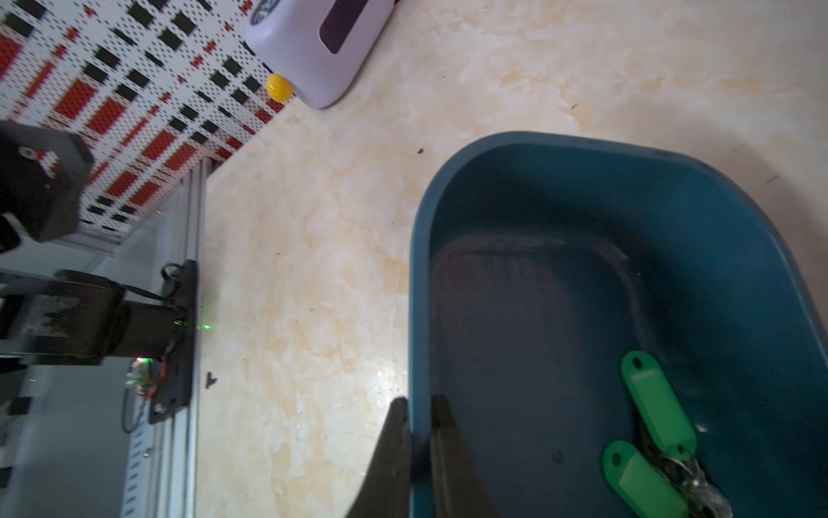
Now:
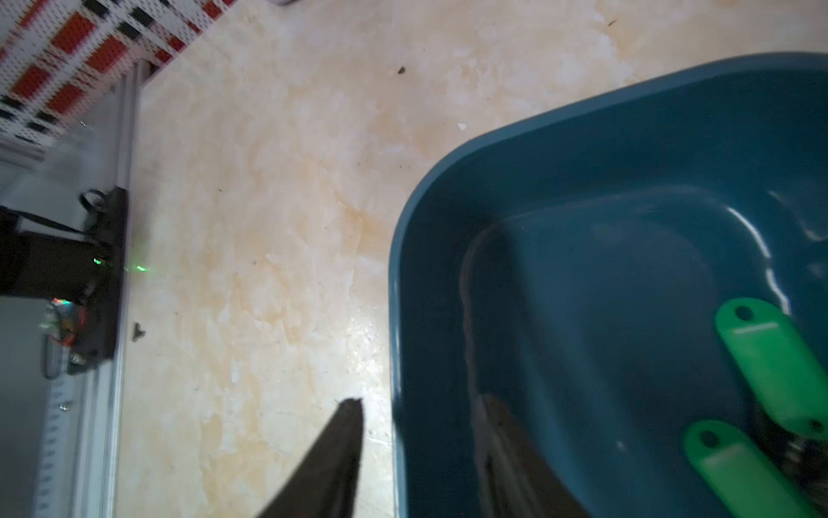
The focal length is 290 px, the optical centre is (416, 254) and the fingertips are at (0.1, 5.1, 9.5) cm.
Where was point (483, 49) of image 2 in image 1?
[481, 131]
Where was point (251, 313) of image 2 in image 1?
[310, 351]
